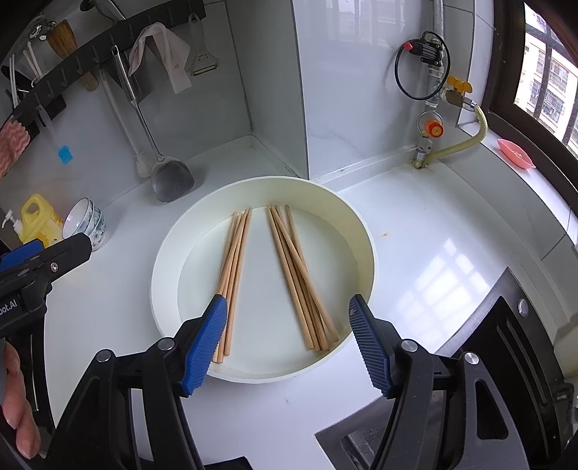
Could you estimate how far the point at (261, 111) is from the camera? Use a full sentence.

By my estimate, the point at (261, 111) is 17.3 inches from the camera.

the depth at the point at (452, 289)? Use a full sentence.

The distance between the lens and the point at (452, 289) is 11.2 inches.

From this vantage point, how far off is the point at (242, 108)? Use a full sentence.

The depth of the point at (242, 108) is 19.3 inches.

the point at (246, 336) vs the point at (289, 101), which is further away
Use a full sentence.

Given the point at (246, 336) and the point at (289, 101), the farther one from the lens is the point at (289, 101).

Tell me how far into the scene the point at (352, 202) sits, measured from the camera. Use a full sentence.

The point at (352, 202) is at a depth of 16.1 inches.

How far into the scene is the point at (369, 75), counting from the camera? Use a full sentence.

The z-distance from the camera to the point at (369, 75) is 11.1 inches.

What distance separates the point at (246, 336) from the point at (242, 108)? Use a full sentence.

The estimated distance from the point at (242, 108) to the point at (246, 336) is 19.6 inches.

